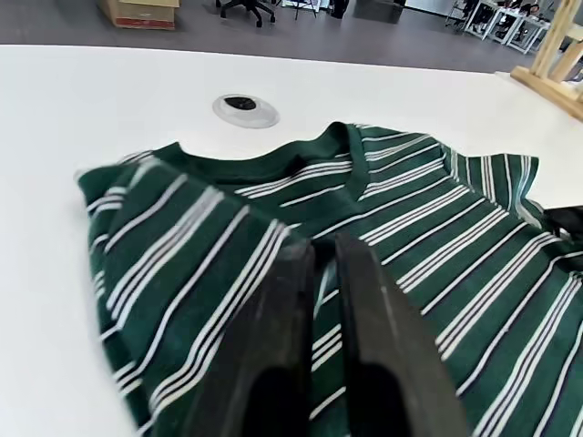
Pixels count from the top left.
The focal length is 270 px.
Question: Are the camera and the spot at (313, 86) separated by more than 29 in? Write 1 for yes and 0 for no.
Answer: 0

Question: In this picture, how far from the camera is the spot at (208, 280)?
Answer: Approximately 5.4 in.

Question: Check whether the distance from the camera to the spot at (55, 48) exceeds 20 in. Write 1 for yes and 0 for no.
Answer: 0

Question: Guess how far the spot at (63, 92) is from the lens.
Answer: Approximately 9.2 in.

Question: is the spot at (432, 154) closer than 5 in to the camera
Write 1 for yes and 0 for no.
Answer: 0

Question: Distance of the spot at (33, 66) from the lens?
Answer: Approximately 9.6 in.

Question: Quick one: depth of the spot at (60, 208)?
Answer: Approximately 6.3 in.

